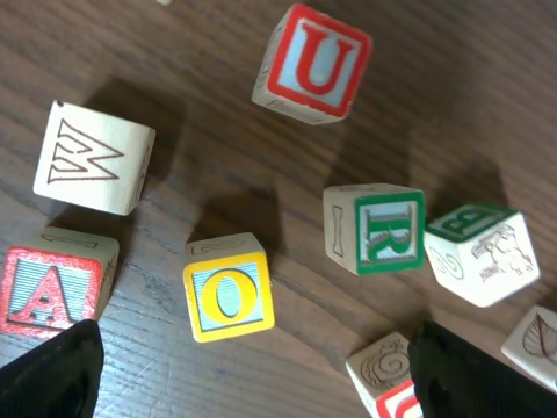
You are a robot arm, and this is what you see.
what's the forward distance to the red-lettered block located at 59,267 from the fingertips along the gripper's axis Answer: 29 mm
how much further does the gripper need to advance to be level with the cube located at 95,151 Answer: 42 mm
Is the red-lettered block located at 59,267 sitting left or right of the fingertips? Answer: left
Horizontal and vertical move so the jaws point at the cube located at 95,151? Answer: left by 48 mm, up by 37 mm
